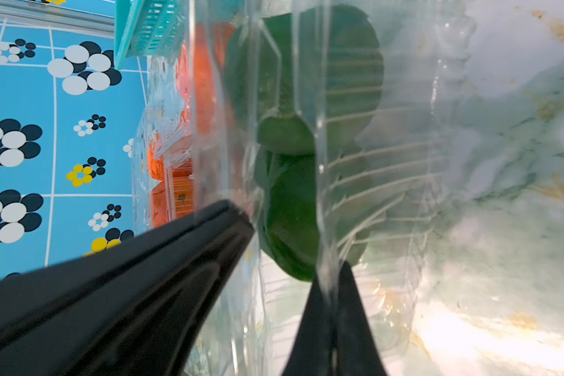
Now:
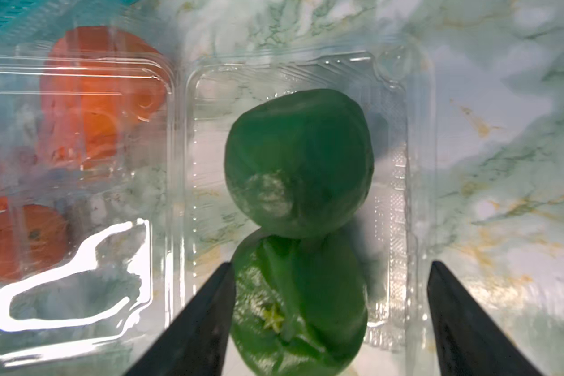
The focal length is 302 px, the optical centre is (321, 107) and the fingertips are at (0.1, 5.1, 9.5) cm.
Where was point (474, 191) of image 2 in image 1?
[556, 113]
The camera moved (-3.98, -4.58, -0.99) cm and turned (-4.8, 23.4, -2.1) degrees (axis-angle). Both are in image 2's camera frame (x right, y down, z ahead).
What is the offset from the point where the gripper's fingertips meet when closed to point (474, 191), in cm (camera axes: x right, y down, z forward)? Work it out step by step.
Same point in image 1: (556, 113)
Lens distortion: small
Corrected for the turn = (556, 113) rotated by (4.8, -23.4, 2.1) degrees = (399, 94)
Shift in y = 94 - 191 = -97 px
Pixels from centre = 94 - 107 = -13 px
Depth = (focal length × move down - pixels from centre × move ahead) / shift = (302 × (-4.58) - (-13) × (-0.99)) / (-97) = (-1383.16 - 12.87) / (-97) = -1396.03 / (-97) = 14.4 cm
Right of the camera ≈ 7.3 cm
Down from the camera ≈ 3.7 cm
From the fingertips = (right, down, depth) - fingertips = (7.3, 3.7, 14.4) - (0.1, 5.1, 9.5) = (7.2, -1.4, 4.9) cm
Between the fingers? no
